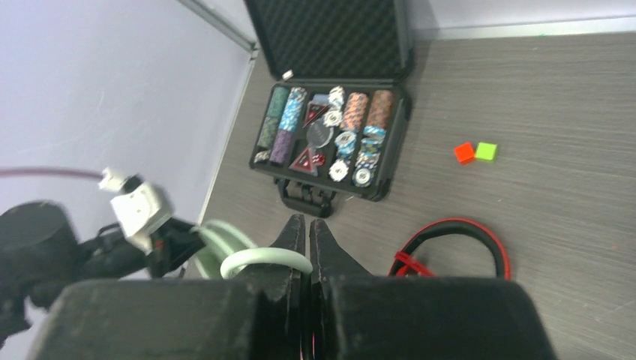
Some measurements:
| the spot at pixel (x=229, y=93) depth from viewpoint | 96.8 cm |
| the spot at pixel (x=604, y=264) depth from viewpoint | 40.6 cm |
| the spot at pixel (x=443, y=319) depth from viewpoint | 3.2 cm |
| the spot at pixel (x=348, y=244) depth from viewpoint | 62.1 cm |
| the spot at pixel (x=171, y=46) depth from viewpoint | 80.4 cm |
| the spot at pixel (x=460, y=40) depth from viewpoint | 57.9 cm |
